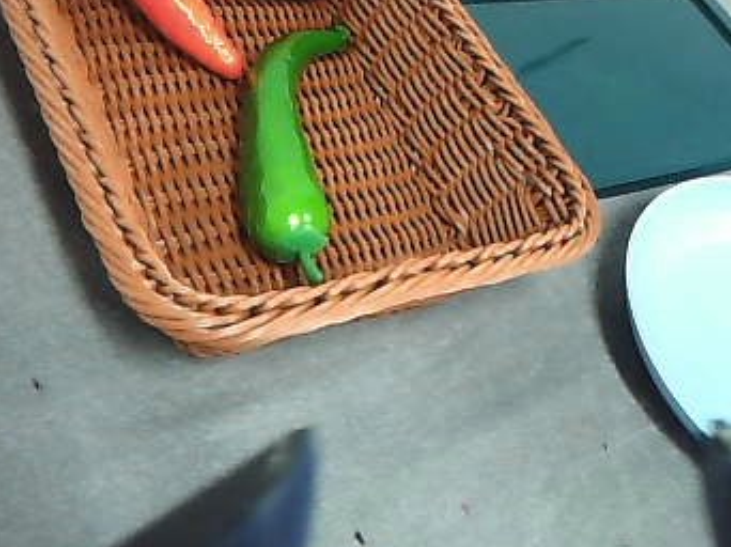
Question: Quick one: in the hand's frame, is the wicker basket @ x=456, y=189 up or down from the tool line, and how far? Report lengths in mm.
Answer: The TCP, moving up or down in gripper coordinates to center on the wicker basket @ x=456, y=189, needs to go 52 mm down.

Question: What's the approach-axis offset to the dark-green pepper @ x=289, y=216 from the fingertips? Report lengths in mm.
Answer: Looks like 236 mm.

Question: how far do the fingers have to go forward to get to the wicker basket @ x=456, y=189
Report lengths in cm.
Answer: About 30.8 cm, forward only.

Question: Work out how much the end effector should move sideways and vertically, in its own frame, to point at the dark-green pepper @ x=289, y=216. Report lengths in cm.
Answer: It's 8.5 cm left and 4.2 cm down in the gripper's frame.

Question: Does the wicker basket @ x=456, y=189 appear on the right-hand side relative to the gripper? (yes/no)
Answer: no

